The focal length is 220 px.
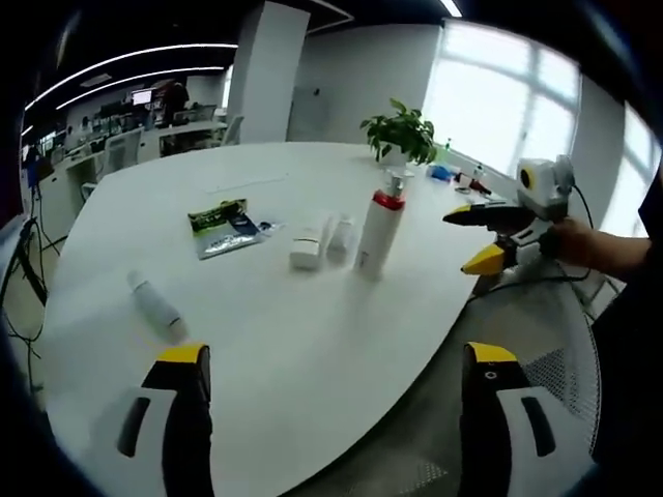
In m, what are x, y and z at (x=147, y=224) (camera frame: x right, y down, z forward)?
(-0.400, -0.053, 0.337)

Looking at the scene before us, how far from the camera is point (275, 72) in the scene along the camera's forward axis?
2.165m

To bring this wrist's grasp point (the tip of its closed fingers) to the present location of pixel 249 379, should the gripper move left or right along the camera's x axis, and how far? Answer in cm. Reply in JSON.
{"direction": "left", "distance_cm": 8.4}

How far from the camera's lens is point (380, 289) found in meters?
0.322

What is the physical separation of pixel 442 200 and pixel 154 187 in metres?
1.003

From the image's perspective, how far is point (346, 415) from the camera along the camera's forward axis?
0.167 meters

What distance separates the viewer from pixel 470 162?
75.46 inches

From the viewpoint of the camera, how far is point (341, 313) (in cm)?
27.3

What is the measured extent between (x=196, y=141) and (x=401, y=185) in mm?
3397

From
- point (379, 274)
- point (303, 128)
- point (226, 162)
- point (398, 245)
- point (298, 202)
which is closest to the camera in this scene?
point (379, 274)

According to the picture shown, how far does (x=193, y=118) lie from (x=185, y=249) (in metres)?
3.710

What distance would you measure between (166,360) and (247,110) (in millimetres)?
3115

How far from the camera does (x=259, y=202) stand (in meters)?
0.479

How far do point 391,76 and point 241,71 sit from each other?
1962mm

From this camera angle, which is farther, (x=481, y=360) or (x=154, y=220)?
(x=154, y=220)

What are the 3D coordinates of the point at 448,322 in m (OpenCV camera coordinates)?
(0.165, 0.109, 0.284)

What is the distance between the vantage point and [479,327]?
270 millimetres

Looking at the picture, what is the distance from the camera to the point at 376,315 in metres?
0.280

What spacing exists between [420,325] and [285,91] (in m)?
3.289

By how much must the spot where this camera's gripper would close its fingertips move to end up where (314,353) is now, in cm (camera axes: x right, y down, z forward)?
(-2.1, 6.3, 9.6)

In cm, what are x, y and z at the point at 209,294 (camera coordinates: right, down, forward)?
(-16.7, 6.0, 25.2)

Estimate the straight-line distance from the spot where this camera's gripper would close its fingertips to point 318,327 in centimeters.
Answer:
13.4

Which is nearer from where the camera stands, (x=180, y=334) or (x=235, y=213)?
(x=180, y=334)

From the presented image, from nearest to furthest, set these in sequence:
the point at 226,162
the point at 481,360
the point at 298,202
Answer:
the point at 481,360
the point at 298,202
the point at 226,162

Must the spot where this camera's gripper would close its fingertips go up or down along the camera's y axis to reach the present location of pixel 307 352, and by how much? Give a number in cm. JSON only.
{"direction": "down", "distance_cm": 6.2}

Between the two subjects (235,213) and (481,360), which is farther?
(235,213)

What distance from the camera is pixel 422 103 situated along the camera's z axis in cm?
202.6
